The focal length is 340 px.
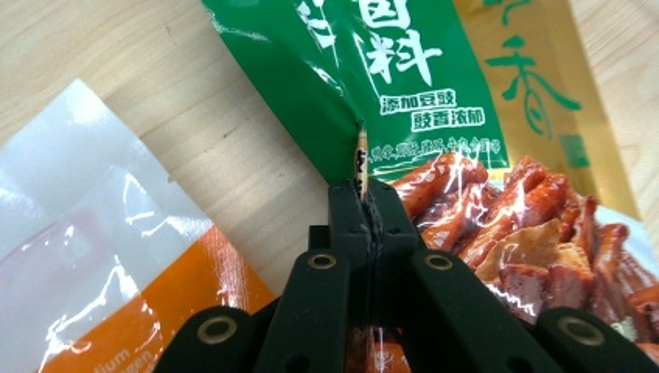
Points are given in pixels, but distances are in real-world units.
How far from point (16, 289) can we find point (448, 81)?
0.16m

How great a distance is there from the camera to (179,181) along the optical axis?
129 millimetres

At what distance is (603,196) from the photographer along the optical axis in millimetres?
133

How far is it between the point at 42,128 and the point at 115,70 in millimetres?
43

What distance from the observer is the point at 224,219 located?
12.6 centimetres

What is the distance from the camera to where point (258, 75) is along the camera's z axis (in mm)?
104

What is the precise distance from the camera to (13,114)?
5.20 inches

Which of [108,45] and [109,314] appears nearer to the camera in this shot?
[109,314]

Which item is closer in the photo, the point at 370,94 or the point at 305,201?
the point at 370,94

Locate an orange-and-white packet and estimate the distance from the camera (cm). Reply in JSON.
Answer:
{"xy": [100, 257], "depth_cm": 10.2}

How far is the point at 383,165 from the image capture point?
105 mm

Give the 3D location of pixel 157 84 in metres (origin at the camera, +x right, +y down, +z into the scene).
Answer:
(-0.070, -0.042, 0.137)

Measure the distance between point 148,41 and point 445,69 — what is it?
12.3 cm

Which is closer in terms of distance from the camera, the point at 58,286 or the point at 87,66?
the point at 58,286

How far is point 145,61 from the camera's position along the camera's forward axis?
139 mm

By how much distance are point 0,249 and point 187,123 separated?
70 mm

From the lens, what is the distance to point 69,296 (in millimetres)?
98

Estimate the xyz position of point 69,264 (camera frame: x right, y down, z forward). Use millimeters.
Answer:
(-79, 24, 102)
